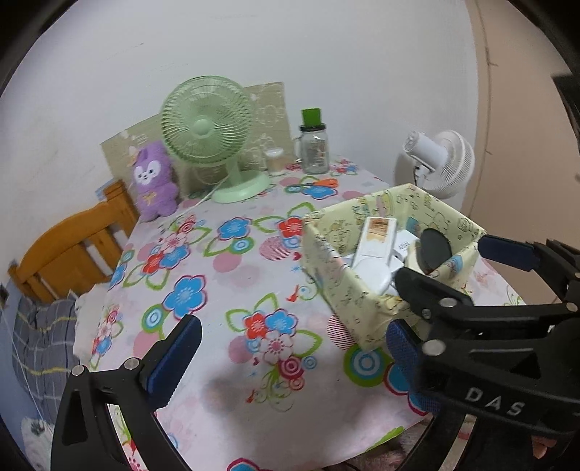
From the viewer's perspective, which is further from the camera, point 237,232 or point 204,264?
point 237,232

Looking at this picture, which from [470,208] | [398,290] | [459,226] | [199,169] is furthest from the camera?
[470,208]

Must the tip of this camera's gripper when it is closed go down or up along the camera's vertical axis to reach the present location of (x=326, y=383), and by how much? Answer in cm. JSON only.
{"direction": "down", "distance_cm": 10.3}

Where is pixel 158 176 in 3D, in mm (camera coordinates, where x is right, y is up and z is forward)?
(-366, 209, 502)

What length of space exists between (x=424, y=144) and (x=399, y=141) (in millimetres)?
176

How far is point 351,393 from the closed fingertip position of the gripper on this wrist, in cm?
14.1

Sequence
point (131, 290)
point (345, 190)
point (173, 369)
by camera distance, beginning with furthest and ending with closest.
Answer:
point (345, 190), point (131, 290), point (173, 369)

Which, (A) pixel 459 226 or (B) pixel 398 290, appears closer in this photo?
(B) pixel 398 290

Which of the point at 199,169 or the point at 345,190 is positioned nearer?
the point at 345,190

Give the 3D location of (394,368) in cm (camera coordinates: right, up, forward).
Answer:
(11.2, -12.6, 20.3)

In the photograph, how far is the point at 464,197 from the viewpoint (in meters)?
1.02

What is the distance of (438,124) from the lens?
0.74 metres

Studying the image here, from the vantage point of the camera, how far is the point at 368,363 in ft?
0.70

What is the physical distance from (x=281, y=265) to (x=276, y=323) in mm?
105

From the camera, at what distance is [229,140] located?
414 mm

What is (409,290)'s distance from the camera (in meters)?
0.10

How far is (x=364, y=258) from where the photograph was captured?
26.9 cm

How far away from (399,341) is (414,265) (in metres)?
0.20

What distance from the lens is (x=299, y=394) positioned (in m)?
0.20

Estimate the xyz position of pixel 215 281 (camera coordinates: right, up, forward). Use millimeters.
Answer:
(-124, -46, 341)

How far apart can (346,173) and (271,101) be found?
1.040 feet

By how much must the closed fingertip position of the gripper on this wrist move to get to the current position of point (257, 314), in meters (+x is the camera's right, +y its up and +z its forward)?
(-0.046, -0.047, 0.155)

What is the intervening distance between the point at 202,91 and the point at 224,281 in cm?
37.3

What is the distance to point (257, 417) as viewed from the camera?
184 mm

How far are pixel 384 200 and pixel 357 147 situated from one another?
1.782 ft

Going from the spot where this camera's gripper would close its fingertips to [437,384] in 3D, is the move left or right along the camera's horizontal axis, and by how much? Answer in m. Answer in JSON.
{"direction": "right", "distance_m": 0.048}

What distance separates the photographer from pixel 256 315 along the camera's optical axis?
11.21 inches
